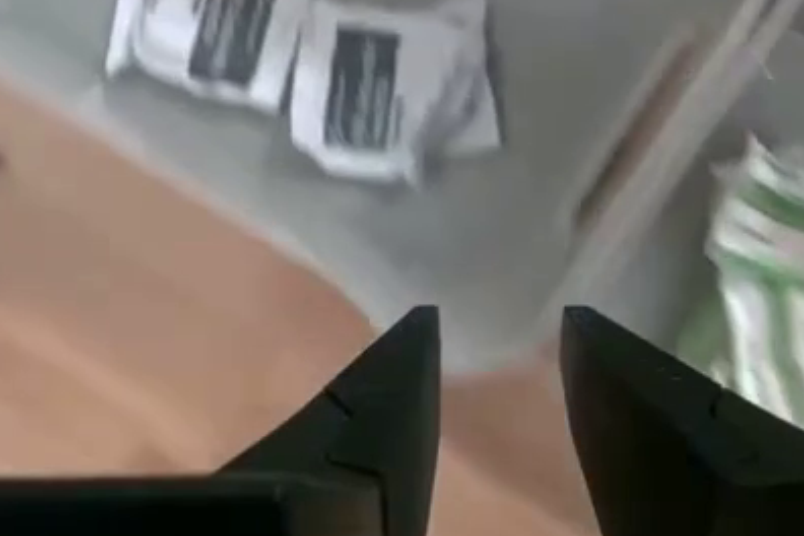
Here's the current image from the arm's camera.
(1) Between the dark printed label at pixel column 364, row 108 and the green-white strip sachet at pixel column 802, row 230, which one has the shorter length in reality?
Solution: the dark printed label
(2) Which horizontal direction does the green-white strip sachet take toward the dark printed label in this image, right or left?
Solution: left
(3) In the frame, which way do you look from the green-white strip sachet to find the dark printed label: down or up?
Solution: up
